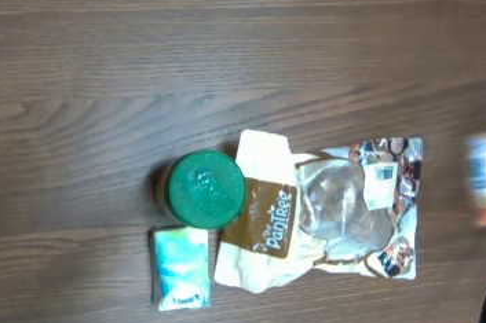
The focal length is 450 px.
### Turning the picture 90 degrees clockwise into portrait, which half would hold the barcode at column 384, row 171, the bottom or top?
Bottom.

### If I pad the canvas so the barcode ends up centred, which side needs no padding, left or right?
Left.

